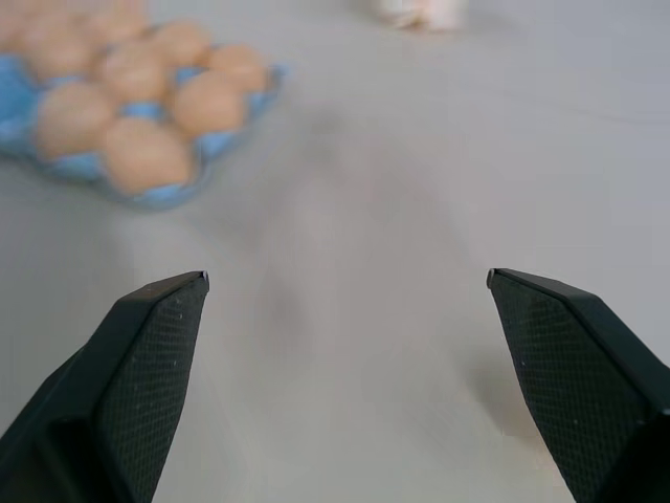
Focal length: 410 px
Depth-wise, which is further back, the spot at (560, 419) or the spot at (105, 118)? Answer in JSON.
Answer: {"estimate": "spot at (105, 118)"}
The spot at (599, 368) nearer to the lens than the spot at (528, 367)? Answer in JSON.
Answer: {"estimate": true}
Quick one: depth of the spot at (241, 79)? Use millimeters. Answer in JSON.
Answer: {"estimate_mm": 260}
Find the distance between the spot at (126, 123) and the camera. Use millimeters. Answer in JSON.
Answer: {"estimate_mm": 217}
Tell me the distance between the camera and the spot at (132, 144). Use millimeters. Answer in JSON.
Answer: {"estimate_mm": 210}
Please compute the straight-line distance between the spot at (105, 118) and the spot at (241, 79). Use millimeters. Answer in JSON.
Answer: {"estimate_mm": 85}
